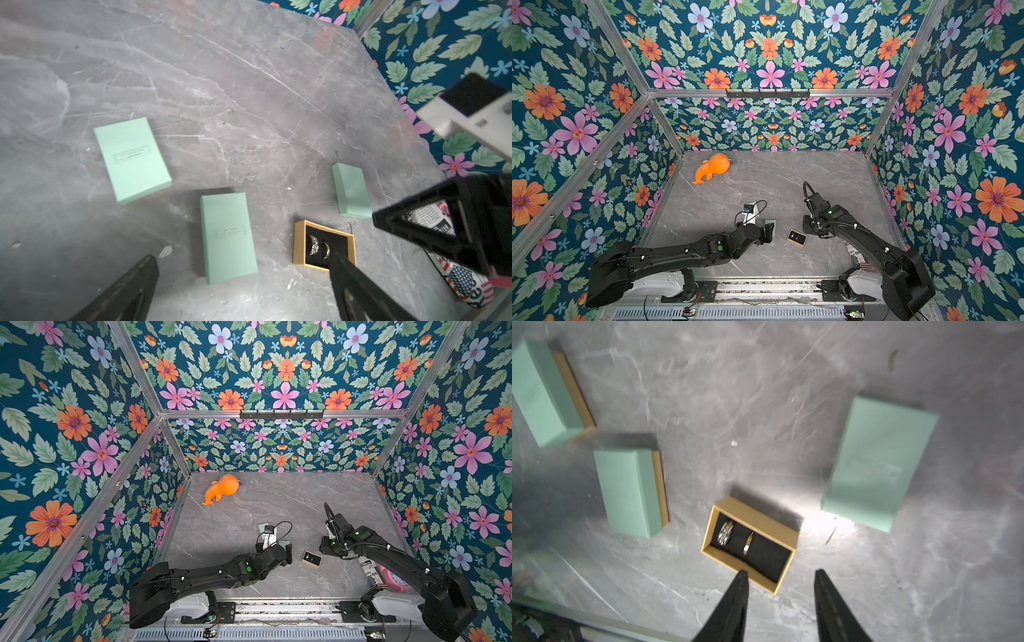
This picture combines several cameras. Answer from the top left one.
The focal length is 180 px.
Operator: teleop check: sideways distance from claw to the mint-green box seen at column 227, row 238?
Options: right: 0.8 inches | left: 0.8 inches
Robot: left: 0.8 inches
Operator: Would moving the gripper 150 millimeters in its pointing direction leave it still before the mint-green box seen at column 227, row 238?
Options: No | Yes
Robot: No
